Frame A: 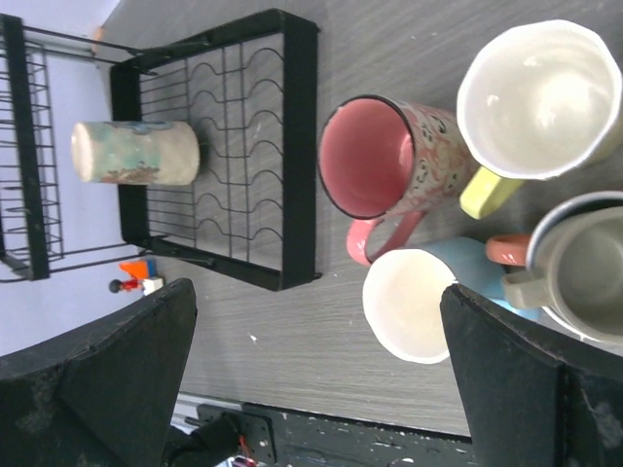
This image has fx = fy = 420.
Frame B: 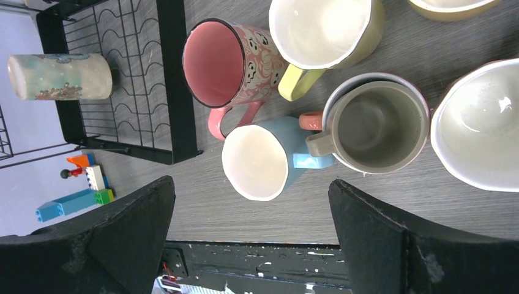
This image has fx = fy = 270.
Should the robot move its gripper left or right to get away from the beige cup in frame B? Left
